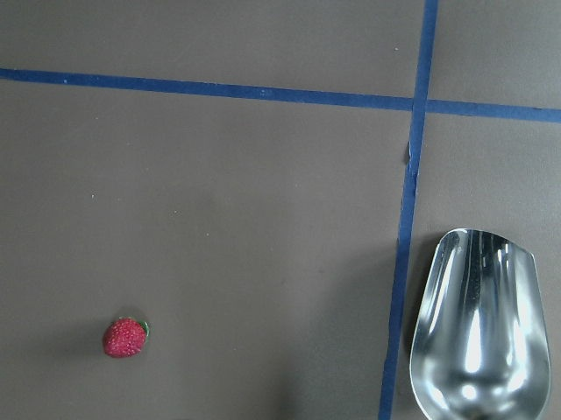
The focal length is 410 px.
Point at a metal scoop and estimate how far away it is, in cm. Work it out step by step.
Position in the image: (479, 365)
Edges: (416, 324), (543, 324)
Size in the image = 543 − 416 = 127 px
Physical size ≈ 9.2 cm
Depth = focal length × physical size / size in the image = 410 × 9.2 / 127 = 29.7 cm
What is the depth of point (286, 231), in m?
0.33
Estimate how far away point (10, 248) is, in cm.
34.4
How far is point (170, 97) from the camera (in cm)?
32.8
